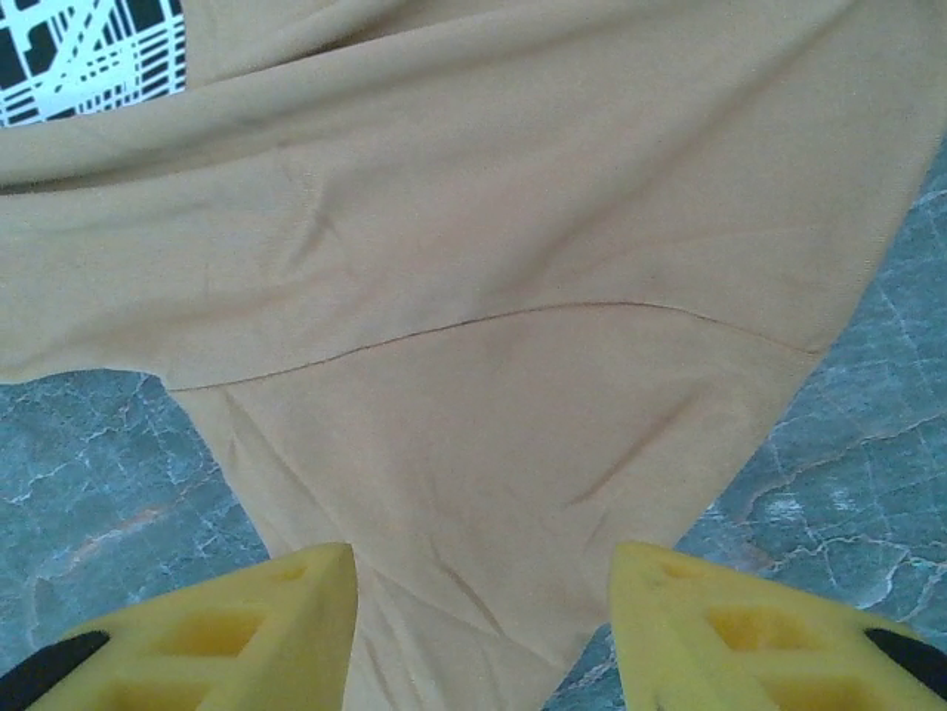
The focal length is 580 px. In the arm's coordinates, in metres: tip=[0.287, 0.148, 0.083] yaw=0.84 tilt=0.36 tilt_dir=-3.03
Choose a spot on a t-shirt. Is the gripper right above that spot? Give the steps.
T-shirt: at (481, 274)
Where the gripper would land: (548, 429)
Offset right in the picture: about -0.018 m
Offset up in the picture: about 0.041 m
Picture right, in the arm's axes = (cos(yaw), sin(yaw)) = (cos(0.84), sin(0.84)) = (0.667, 0.745)
Picture up, in the arm's axes = (-sin(yaw), cos(yaw)) = (-0.745, 0.667)
Move = offset right * picture right + offset up * picture up = -0.018 * (0.667, 0.745) + 0.041 * (-0.745, 0.667) = (-0.043, 0.014) m
New position = tip + move = (0.287, 0.148) + (-0.043, 0.014) = (0.244, 0.162) m
Distance to move = sqrt((-0.043)^2 + 0.014^2) = 0.045 m
Lined up (within 0.02 m)? 0.045 >= 0.02, so no
